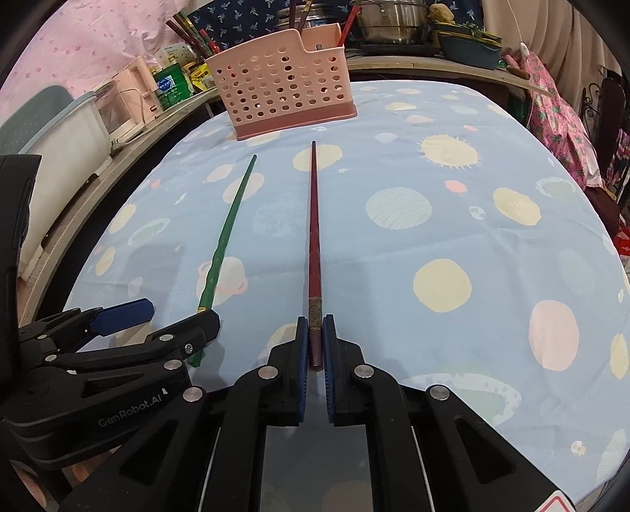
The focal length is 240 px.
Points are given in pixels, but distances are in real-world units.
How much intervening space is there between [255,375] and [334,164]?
0.20 meters

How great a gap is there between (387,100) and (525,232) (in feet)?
1.00

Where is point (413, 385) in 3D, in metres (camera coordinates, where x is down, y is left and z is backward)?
(0.057, -0.046, -0.099)

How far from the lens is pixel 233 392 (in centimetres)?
6.3

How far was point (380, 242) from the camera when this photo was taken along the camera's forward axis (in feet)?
0.51

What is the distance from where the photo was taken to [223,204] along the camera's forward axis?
0.732ft

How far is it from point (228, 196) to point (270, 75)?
6.97 inches

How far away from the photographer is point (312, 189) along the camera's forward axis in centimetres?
20.0

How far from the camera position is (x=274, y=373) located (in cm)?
7.3

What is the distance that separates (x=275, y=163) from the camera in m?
0.25

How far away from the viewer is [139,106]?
49.2 cm

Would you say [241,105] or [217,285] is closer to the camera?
[217,285]

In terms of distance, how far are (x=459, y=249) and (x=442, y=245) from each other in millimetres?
12

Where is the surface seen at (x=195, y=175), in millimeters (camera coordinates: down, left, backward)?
(-121, 164, -287)

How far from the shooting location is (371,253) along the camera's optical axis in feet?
0.49

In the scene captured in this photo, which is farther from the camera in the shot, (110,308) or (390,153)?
(390,153)

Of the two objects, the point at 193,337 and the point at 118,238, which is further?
the point at 118,238
